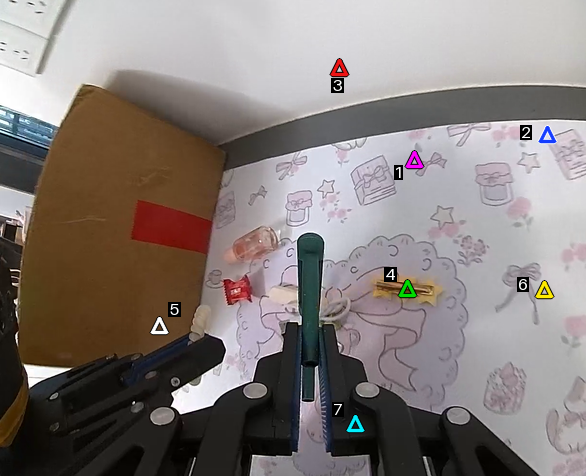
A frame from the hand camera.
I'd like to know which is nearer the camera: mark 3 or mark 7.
mark 7

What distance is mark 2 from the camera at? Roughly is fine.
7 in

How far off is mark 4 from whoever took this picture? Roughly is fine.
8 in

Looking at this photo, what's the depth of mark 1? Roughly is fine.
9 in

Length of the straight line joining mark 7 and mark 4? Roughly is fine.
6 in

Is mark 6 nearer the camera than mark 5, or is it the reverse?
mark 6

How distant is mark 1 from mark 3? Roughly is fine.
4 in

